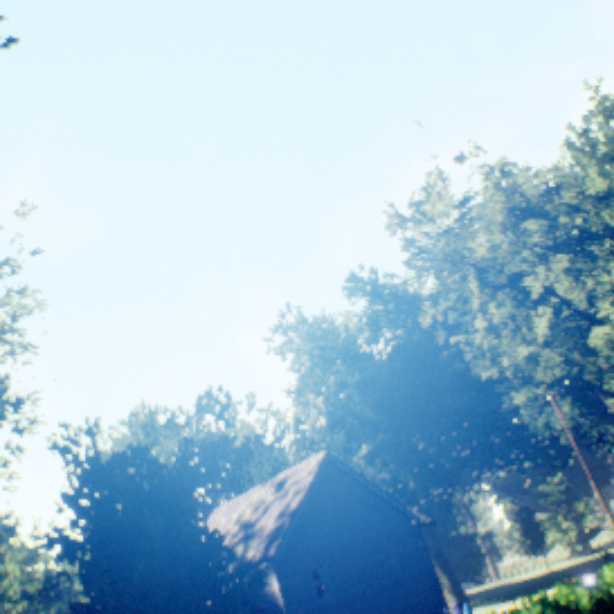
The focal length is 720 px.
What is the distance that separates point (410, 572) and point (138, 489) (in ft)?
95.9

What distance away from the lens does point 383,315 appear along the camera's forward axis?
81212 mm

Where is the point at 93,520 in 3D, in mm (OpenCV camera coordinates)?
(-4543, 4423, 15129)

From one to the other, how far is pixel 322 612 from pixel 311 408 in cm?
3855

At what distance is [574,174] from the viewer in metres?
70.0

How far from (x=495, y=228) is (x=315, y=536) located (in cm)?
1765

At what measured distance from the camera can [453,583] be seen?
8003cm

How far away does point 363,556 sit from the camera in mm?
38572

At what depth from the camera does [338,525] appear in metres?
38.5

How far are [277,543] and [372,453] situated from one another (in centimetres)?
4094

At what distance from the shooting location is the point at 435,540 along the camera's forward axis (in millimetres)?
81967

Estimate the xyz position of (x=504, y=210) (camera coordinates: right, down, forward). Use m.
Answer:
(8.64, -4.43, 32.75)

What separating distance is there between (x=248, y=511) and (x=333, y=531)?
580 centimetres

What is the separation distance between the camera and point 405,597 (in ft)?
128

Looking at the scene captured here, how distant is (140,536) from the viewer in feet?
46.8

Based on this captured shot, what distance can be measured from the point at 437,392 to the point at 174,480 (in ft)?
212

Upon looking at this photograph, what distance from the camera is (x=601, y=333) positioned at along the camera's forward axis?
3227cm

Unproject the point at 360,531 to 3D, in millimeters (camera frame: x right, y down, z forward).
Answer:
(2581, 11613, 39266)
